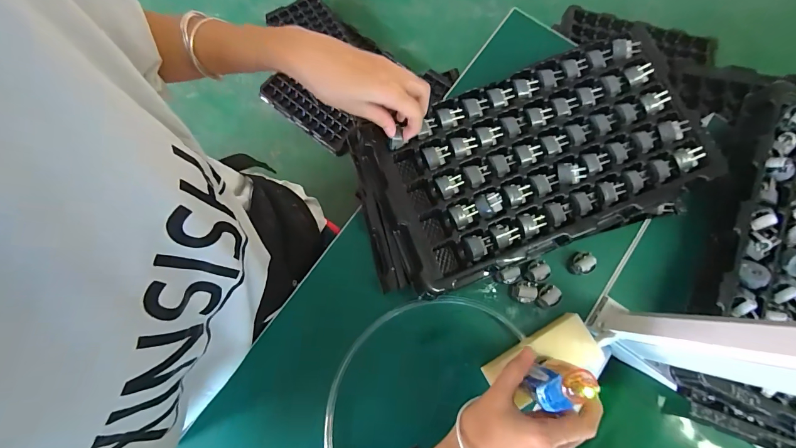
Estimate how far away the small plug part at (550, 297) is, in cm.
41.1
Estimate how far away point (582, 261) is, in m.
0.407
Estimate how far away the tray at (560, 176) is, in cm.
41.1
